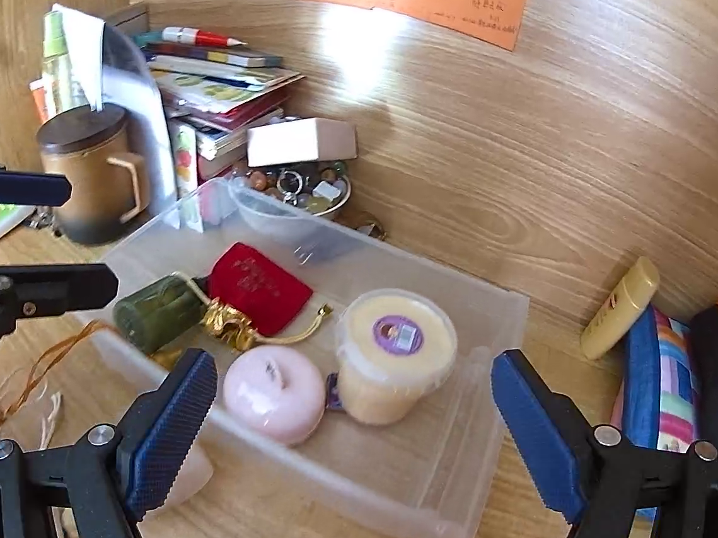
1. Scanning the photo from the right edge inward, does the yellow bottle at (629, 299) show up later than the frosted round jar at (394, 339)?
No.
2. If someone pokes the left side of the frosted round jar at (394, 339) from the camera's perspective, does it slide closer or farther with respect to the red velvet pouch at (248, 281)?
Farther.
